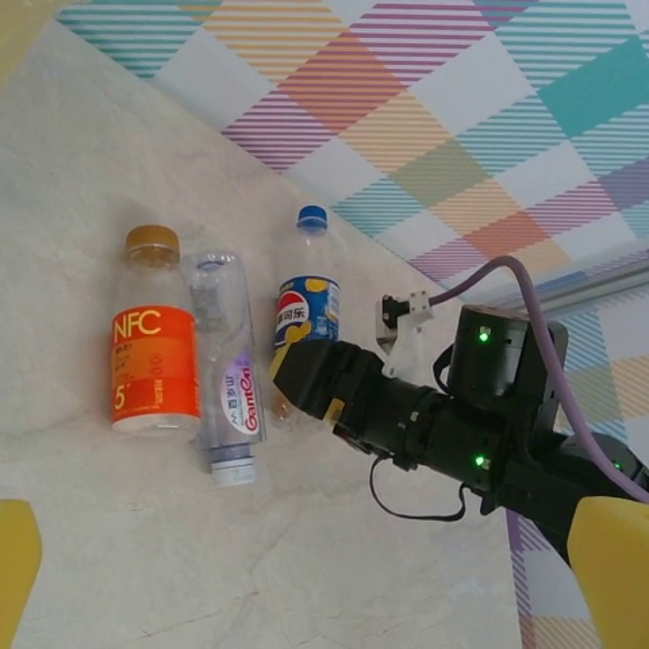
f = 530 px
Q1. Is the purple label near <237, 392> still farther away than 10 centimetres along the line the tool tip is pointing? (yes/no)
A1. yes

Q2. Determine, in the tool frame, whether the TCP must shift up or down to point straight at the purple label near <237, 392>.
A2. It's down in the gripper's frame.

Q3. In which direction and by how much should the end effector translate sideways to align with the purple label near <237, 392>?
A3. It comes to 4.6 centimetres left.

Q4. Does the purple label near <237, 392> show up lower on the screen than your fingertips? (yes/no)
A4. No.

